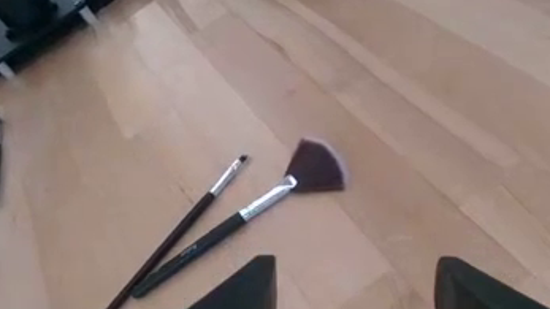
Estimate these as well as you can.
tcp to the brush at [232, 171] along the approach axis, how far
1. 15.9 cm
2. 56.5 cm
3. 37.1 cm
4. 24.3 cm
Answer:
4
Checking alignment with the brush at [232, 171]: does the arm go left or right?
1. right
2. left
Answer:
2
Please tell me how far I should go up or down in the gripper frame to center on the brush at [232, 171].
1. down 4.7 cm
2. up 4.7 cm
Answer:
1
